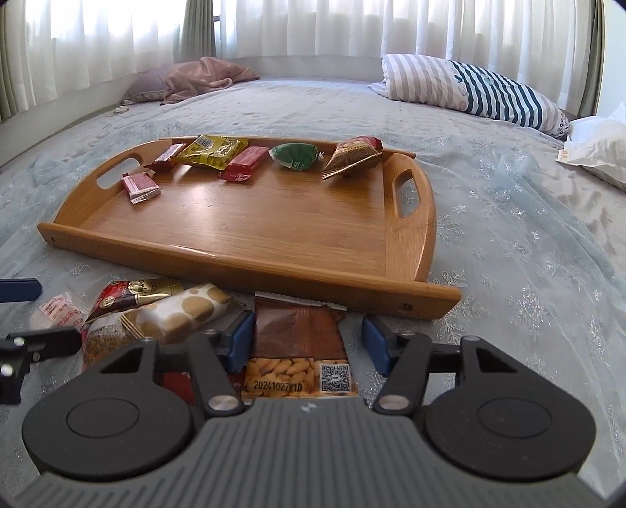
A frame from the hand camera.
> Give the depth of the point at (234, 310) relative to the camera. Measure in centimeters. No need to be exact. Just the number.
16
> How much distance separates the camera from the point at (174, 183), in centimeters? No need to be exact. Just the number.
30
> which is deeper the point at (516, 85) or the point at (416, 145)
point at (516, 85)
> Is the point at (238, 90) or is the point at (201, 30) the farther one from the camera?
point at (201, 30)
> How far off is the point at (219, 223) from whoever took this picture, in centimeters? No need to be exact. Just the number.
23
